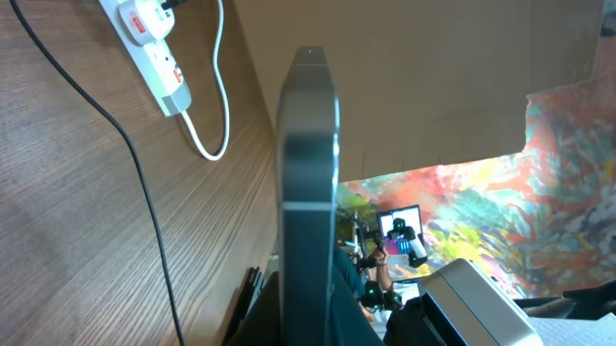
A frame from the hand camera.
Query: Along the viewing direction, how far away is the spot at (135, 304)?
Result: approximately 363 millimeters
Query: Which of these two is further from the camera: the spot at (505, 142), the spot at (407, 177)?
Result: the spot at (407, 177)
Query: Say whether the spot at (294, 308) sits closer to the lens than the spot at (358, 206) does. True or false?
Result: true
Query: what is distance of the spot at (358, 224) to the camera
Result: approximately 2506 millimeters
Query: how far between the spot at (358, 206) and the spot at (407, 177)
Result: approximately 460 millimeters
Query: Need depth of the spot at (315, 331) from the camera.
Result: approximately 65 millimeters
